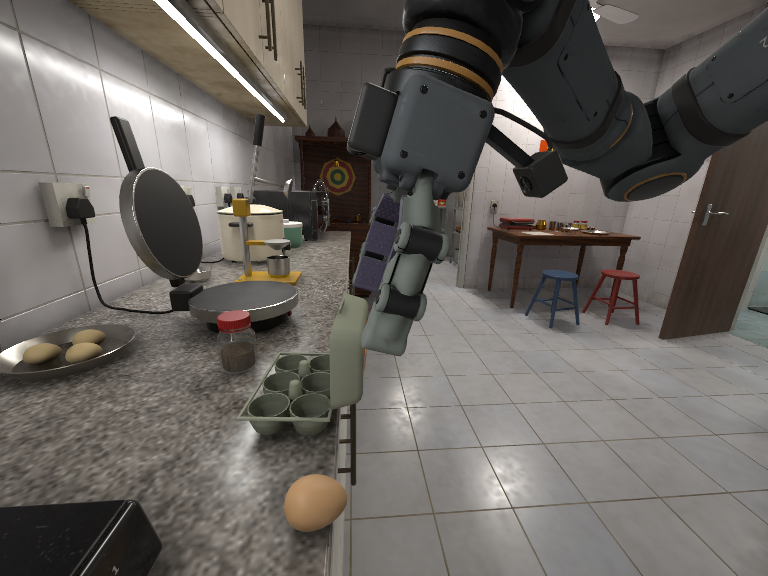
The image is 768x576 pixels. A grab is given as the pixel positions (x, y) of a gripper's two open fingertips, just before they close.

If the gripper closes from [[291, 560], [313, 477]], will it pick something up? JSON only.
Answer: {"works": true}

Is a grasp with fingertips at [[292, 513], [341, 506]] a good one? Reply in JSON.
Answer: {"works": false, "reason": "too_narrow"}

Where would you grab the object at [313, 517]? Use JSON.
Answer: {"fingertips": [[289, 484], [346, 547]]}

